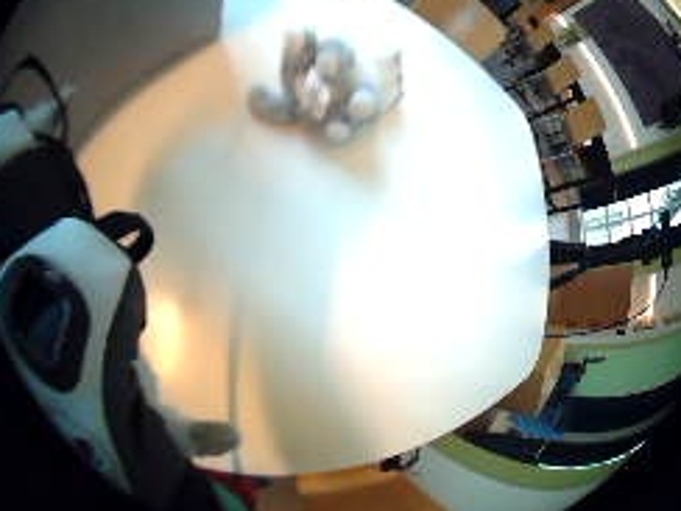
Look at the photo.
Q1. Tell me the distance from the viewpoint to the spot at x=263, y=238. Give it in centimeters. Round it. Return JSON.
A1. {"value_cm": 16}

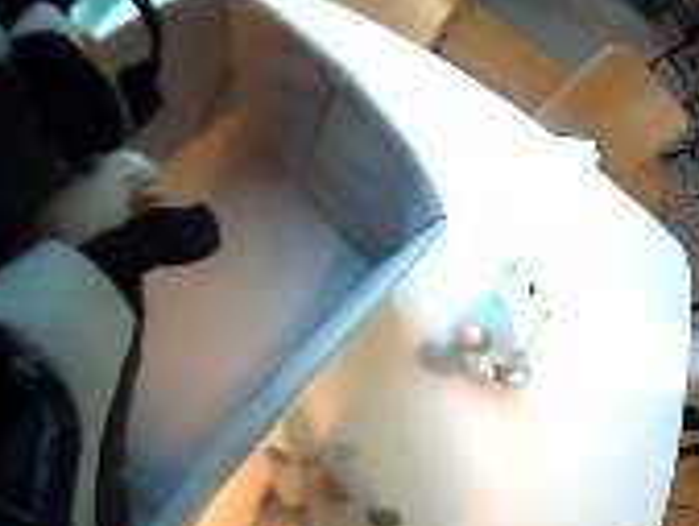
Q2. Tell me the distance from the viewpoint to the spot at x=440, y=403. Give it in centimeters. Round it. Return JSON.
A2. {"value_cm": 30}

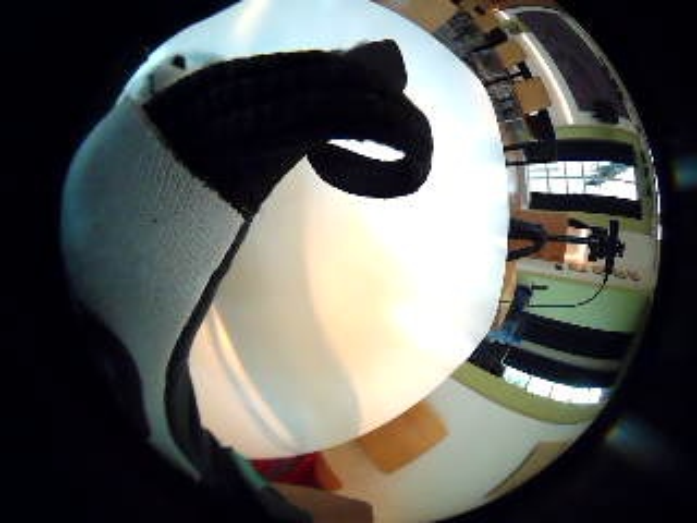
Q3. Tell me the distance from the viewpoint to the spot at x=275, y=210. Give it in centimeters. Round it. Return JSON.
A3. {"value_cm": 8}

